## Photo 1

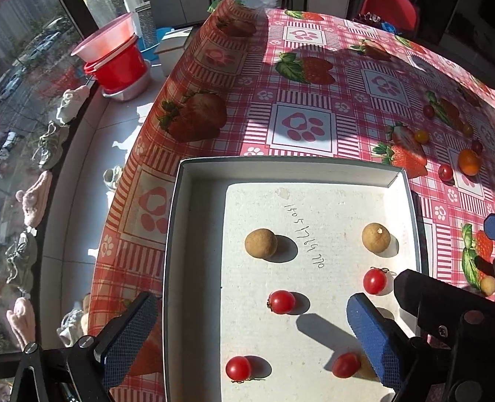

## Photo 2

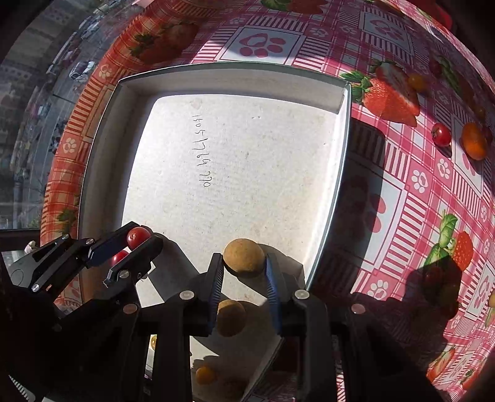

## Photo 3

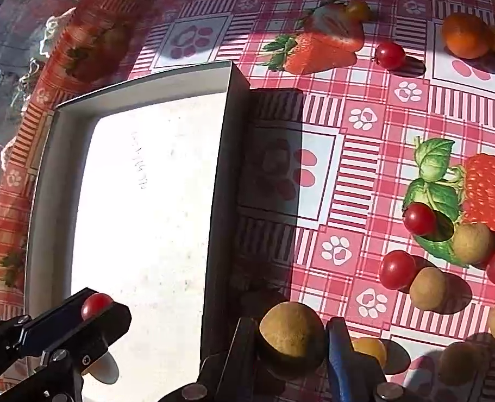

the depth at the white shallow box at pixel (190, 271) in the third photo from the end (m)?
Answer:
About 0.187 meters.
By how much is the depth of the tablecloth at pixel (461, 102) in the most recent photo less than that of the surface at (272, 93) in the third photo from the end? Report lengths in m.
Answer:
0.073 meters.
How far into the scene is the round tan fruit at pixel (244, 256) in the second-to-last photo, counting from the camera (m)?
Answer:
About 0.110 meters.
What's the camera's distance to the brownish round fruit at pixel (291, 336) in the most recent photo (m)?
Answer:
About 0.102 meters.
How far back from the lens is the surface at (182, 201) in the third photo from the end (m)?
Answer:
About 0.197 meters.
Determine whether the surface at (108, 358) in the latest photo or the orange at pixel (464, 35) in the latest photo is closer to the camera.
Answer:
The orange at pixel (464, 35) in the latest photo.
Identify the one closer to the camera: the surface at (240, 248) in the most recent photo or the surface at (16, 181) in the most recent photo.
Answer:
The surface at (240, 248) in the most recent photo.
